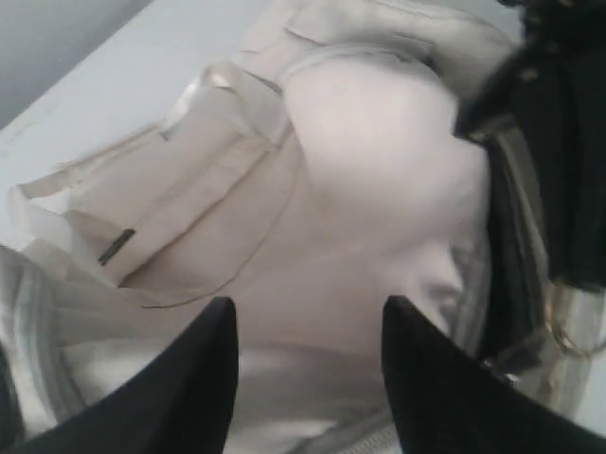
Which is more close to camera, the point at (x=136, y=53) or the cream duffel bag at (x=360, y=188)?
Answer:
the cream duffel bag at (x=360, y=188)
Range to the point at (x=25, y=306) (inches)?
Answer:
9.3 in
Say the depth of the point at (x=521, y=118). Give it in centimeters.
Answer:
17.5 cm
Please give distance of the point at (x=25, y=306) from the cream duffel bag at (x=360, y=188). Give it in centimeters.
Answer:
20.9 cm
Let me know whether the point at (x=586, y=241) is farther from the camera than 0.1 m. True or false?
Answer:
true
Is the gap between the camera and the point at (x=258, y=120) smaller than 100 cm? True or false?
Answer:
true
